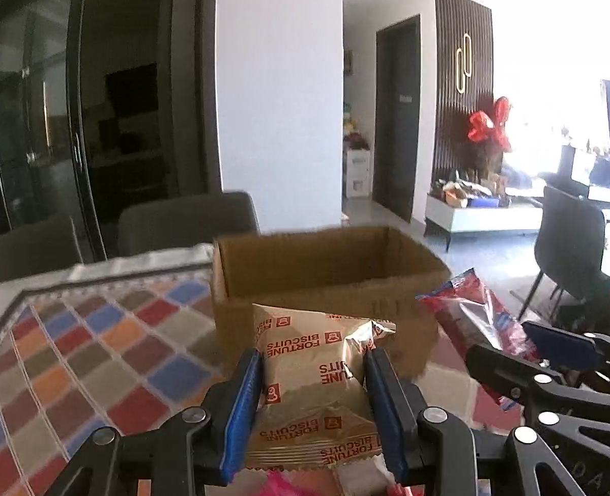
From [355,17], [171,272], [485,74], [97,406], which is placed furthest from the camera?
[355,17]

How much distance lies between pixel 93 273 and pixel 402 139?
3.151 m

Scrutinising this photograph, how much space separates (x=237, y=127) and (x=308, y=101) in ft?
1.136

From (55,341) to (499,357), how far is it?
1.971 feet

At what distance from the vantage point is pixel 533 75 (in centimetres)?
222.0

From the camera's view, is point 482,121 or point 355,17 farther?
point 355,17

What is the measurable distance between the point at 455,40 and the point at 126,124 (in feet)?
10.851

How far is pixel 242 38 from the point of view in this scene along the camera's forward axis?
1.156 meters

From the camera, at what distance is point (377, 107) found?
327.7 centimetres

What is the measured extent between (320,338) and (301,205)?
4.819 feet

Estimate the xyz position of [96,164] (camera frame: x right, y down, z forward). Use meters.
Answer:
(-2.320, -0.984, 2.862)

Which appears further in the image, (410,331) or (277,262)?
(277,262)

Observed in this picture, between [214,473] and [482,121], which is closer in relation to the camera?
[214,473]

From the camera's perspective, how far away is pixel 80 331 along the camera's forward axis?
426mm

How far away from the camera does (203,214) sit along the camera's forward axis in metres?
0.759

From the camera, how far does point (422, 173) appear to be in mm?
2633

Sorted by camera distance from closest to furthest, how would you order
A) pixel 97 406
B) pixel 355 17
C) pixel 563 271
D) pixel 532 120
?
1. pixel 97 406
2. pixel 563 271
3. pixel 532 120
4. pixel 355 17

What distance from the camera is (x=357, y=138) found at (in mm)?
3687

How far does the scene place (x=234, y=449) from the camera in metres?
0.069

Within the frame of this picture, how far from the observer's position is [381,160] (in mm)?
3502

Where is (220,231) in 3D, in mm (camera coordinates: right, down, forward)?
(-212, -43, 765)

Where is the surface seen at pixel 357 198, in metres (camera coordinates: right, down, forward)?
(0.637, -0.600, 3.738)

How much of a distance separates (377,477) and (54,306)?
0.661 m
